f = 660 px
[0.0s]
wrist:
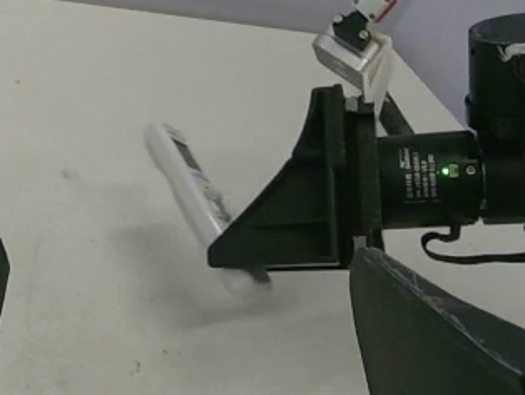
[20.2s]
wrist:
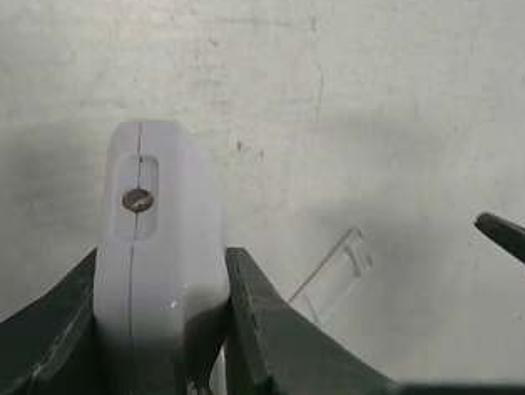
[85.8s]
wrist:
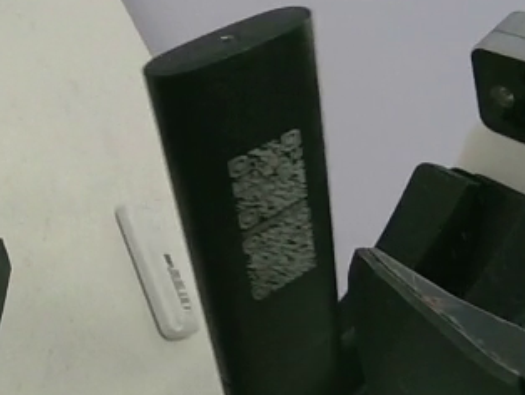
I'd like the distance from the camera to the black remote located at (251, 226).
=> 14.8 cm.
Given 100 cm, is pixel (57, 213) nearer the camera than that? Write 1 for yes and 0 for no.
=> 1
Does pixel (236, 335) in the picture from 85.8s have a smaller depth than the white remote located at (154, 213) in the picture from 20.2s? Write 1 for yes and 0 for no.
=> 0
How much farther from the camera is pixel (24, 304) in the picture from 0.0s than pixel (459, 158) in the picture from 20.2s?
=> 8.9 cm.
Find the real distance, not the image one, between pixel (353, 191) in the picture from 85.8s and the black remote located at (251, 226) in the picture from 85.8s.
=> 70.7 cm.
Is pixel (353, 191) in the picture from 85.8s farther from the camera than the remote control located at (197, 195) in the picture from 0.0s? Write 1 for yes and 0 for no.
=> 1
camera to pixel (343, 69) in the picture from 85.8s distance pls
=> 84.4 cm.
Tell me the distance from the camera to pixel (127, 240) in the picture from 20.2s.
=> 10.2 cm.
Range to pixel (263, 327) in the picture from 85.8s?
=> 16.4 cm.
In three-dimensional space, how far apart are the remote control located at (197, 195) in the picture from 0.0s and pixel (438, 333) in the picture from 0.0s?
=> 32.4 cm.
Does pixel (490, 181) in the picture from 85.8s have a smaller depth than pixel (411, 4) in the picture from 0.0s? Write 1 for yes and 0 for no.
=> 1
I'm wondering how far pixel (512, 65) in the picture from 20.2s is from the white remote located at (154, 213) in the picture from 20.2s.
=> 30.6 cm.
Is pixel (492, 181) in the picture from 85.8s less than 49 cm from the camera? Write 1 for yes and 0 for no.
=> 1
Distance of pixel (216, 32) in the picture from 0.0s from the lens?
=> 80.6 cm.
